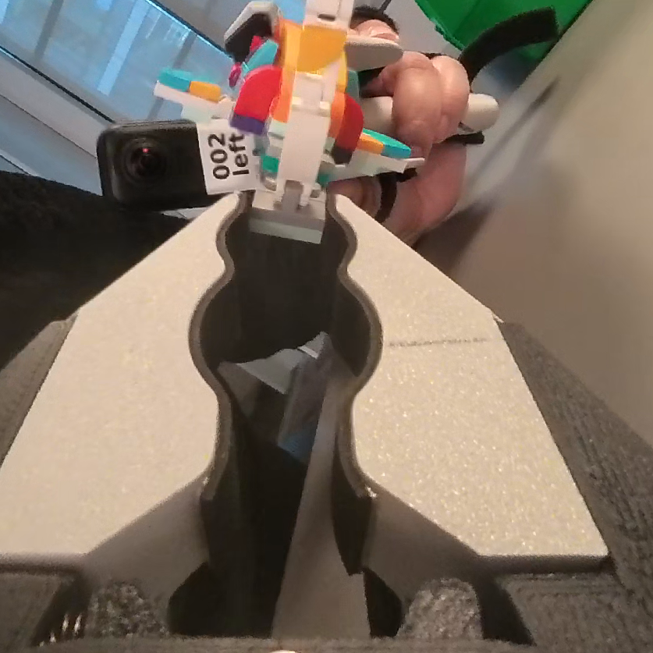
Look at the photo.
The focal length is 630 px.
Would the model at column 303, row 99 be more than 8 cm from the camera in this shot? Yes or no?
yes
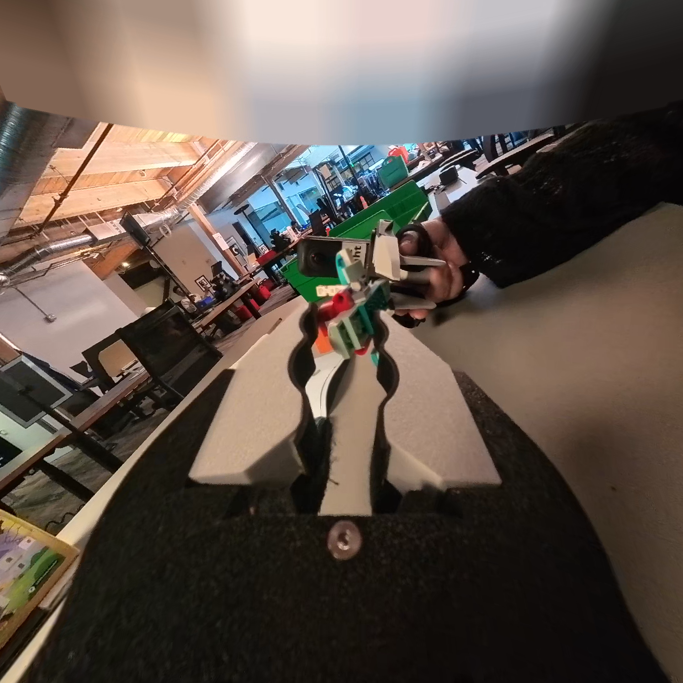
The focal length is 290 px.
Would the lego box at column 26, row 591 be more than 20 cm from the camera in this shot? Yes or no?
yes
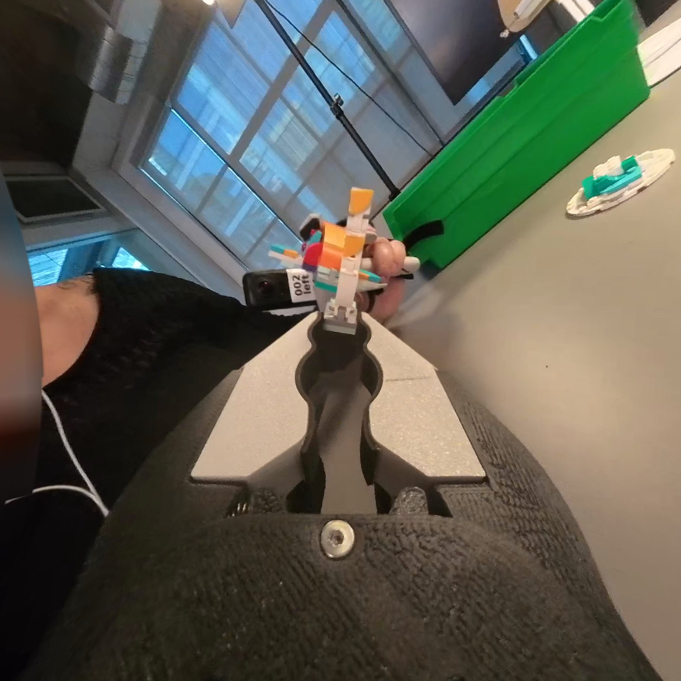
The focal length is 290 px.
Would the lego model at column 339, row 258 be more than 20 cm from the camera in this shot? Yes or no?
no
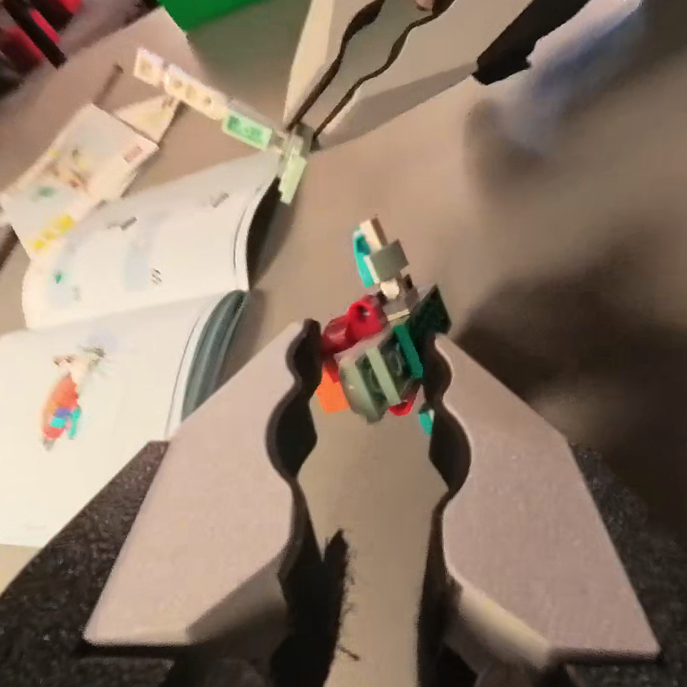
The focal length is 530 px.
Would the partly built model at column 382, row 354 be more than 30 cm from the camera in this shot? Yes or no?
no
